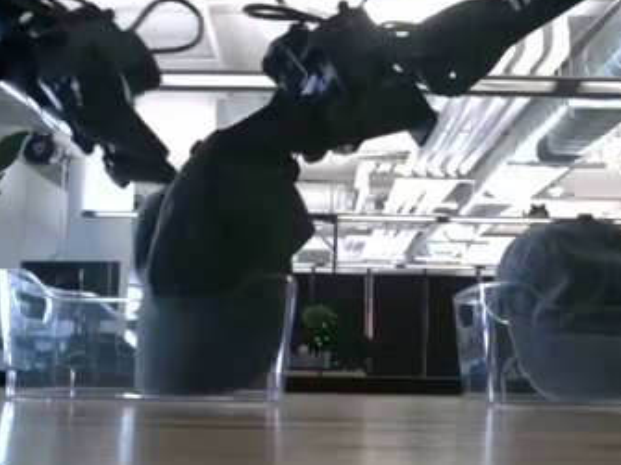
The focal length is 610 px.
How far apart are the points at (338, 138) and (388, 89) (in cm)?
6.8
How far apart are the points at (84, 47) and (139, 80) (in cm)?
11.0
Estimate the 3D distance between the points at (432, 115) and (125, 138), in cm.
28.3
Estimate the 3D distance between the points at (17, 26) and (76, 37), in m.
0.178
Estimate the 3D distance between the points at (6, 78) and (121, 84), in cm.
13.6
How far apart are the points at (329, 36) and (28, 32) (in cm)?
32.5
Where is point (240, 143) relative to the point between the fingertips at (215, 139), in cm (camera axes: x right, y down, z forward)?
2.1, 0.4, -0.2
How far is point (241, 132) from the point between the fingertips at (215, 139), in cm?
2.3
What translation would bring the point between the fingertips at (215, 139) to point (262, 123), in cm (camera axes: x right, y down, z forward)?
3.9, -1.6, 0.5
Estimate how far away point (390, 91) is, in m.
0.560
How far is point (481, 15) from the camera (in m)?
0.531
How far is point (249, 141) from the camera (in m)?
0.511
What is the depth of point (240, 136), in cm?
51.1
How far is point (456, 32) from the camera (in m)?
0.535
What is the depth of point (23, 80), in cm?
55.9
